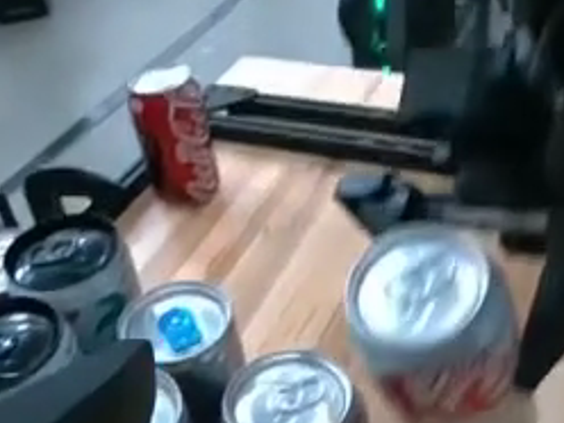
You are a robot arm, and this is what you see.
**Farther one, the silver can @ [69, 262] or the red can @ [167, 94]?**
The red can.

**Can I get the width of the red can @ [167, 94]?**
5.9 cm.

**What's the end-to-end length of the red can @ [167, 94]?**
12.5 cm.

